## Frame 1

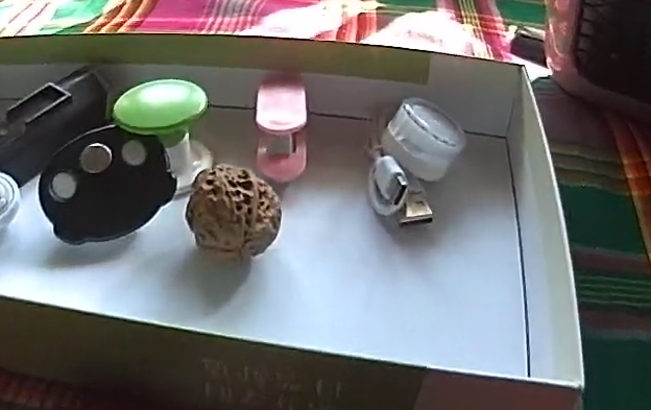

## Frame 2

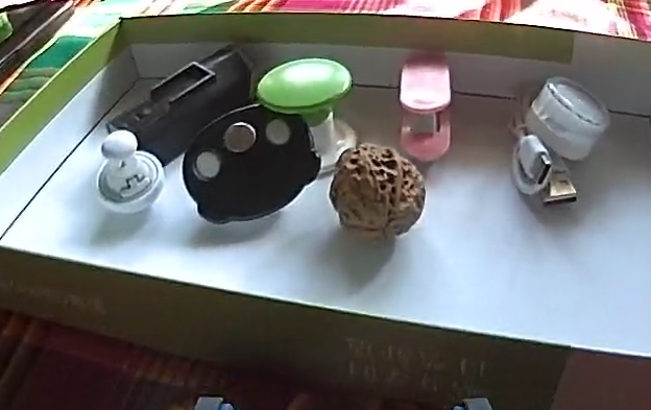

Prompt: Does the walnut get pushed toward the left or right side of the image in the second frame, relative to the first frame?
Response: Right

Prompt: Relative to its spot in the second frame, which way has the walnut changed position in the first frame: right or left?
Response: Left

